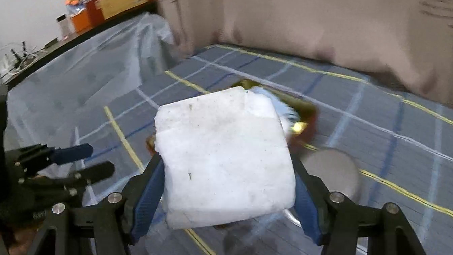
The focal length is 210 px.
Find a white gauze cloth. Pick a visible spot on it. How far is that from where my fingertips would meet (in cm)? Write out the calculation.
Where the fingertips would meet: at (227, 159), depth ≈ 12.9 cm
White gauze cloth: at (221, 146), depth ≈ 10.3 cm
Ahead = object depth - fingertip depth = 10.3 - 12.9 = -2.6 cm
Right of the fingertips ≈ -0.3 cm
Down from the fingertips ≈ -1.4 cm
Total distance = sqrt(ahead^2 + right^2 + down^2) = sqrt((-2.6)^2 + (-0.3)^2 + (-1.4)^2) = 3.0 cm
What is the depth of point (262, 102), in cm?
11.8
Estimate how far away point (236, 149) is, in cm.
10.2
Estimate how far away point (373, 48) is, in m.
0.362
